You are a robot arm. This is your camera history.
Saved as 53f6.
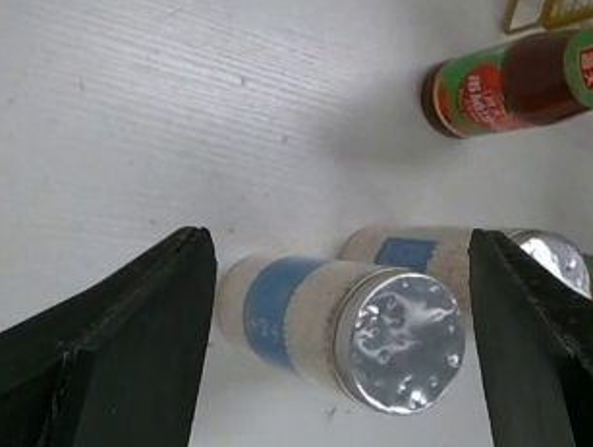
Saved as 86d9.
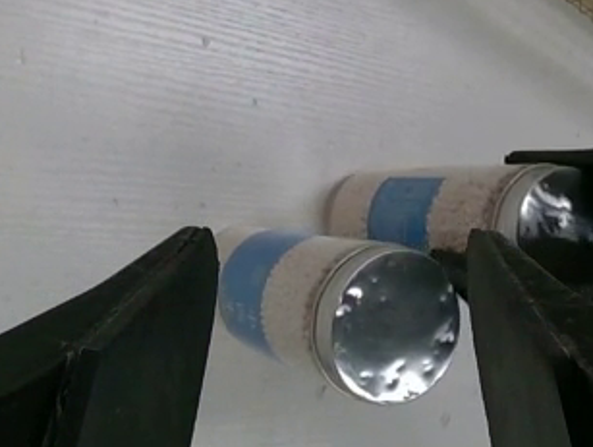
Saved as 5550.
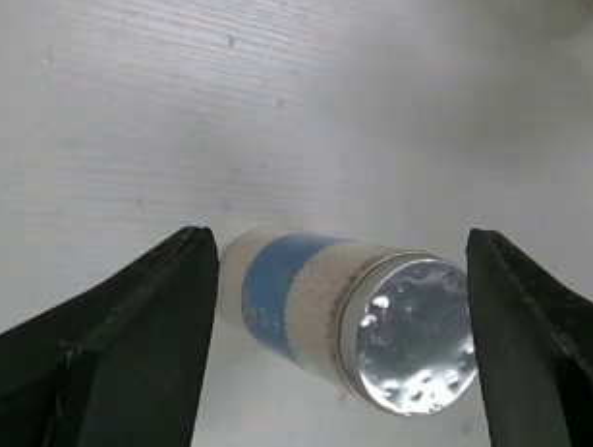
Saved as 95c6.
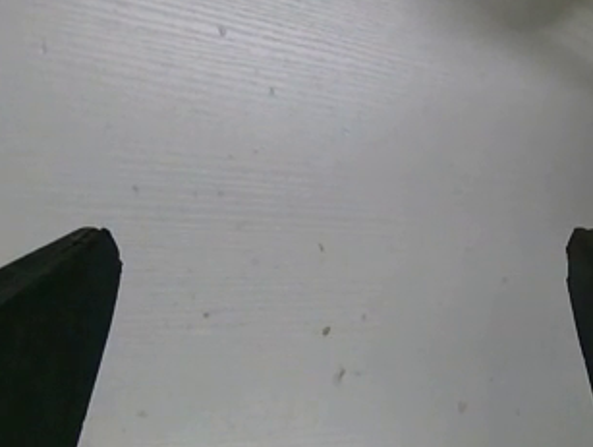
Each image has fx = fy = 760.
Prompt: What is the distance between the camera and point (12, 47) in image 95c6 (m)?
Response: about 0.357 m

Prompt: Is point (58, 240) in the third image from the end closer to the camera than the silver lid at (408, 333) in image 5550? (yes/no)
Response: no

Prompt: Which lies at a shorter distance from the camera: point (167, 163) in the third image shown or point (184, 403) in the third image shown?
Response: point (184, 403) in the third image shown

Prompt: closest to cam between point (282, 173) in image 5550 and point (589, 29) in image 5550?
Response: point (282, 173) in image 5550

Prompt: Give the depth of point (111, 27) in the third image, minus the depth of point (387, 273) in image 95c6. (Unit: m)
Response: -0.081 m

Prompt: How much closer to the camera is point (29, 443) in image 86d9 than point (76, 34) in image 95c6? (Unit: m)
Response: 0.294 m

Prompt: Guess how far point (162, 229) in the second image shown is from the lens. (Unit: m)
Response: about 0.390 m

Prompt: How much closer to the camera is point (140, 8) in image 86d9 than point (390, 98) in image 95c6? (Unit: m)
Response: 0.063 m

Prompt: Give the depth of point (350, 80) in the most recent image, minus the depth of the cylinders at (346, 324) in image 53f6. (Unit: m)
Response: 0.132 m

